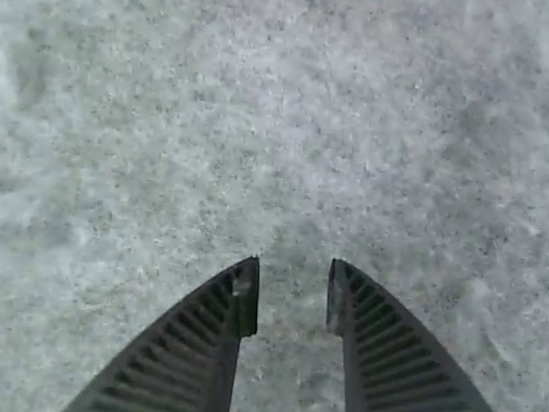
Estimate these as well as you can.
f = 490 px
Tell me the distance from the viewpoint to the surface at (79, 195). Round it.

Roughly 6 in from the viewpoint.

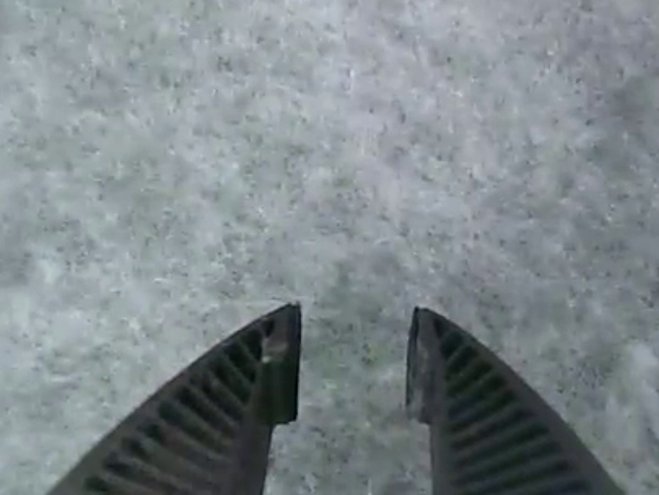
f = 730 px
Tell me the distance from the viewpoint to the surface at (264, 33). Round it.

Roughly 6 in from the viewpoint.

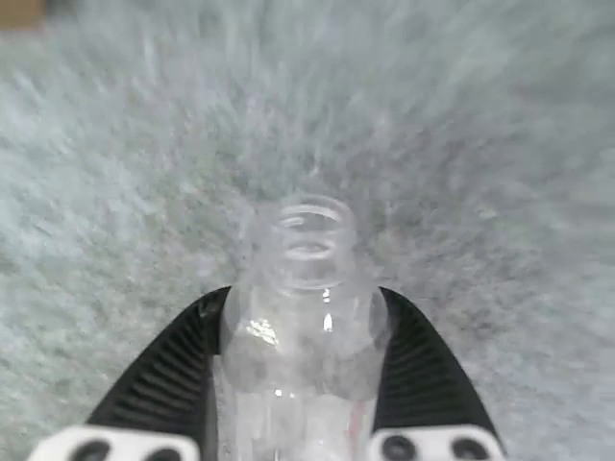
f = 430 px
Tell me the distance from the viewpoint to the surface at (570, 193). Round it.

Roughly 5 in from the viewpoint.

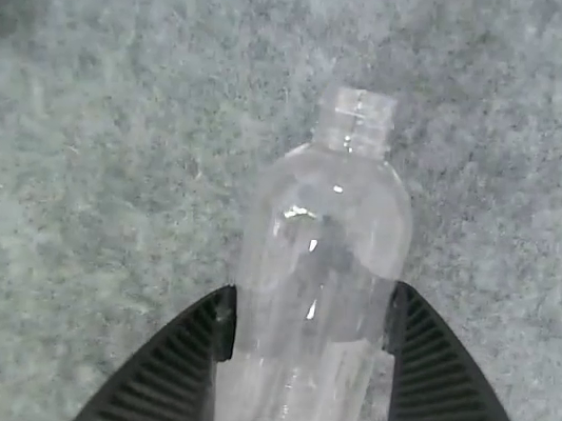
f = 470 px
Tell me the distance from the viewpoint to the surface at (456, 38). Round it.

Roughly 7 in from the viewpoint.

